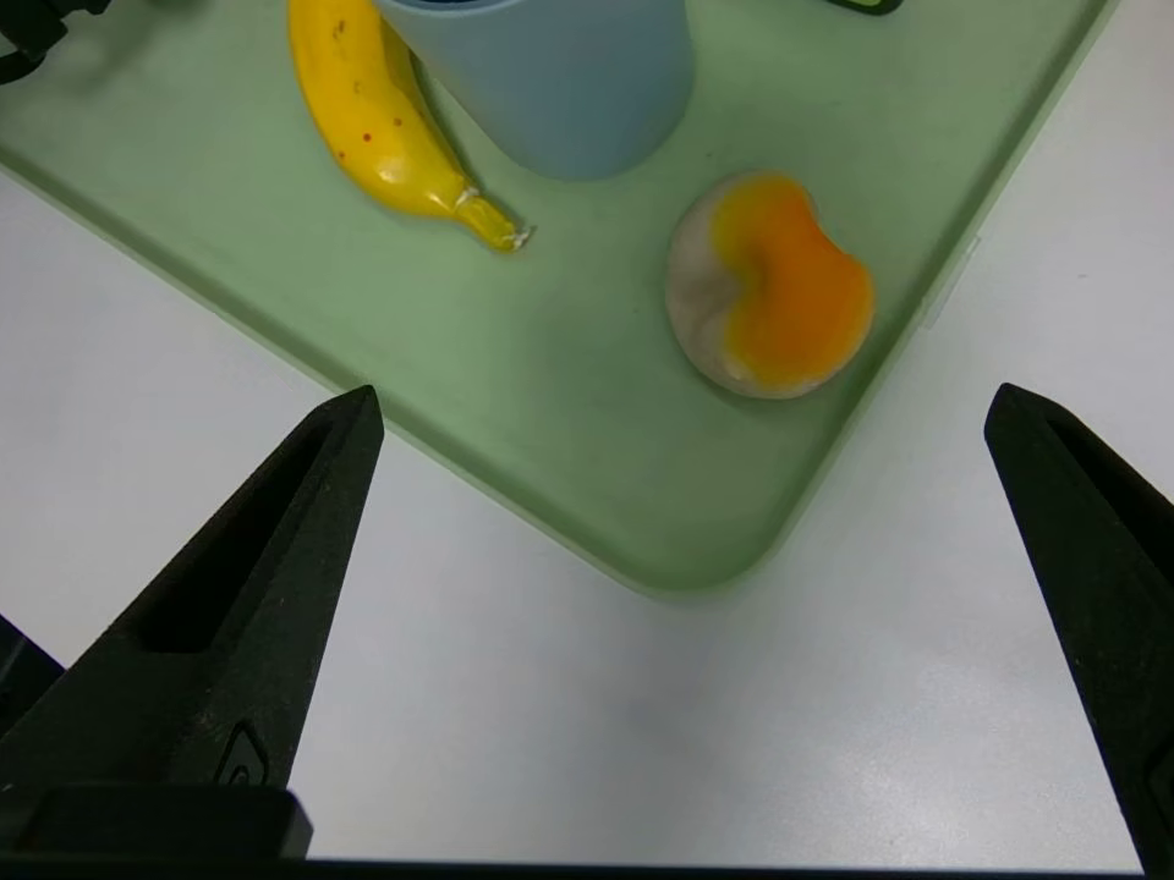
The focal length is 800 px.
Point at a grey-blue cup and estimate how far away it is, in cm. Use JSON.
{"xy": [565, 71], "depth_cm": 18.0}
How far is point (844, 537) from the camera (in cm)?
23.4
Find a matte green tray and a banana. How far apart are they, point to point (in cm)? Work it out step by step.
Matte green tray: pixel (538, 383), depth: about 25.3 cm
Banana: pixel (365, 99), depth: about 23.6 cm
Offset across the image: about 9.8 cm
Depth offset = 25.3 - 23.6 = 1.7 cm
Distance = sqrt(offset across the image^2 + depth offset^2) = sqrt(9.8^2 + 1.7^2) = 9.9 cm
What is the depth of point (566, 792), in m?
0.245
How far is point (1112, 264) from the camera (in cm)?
22.4
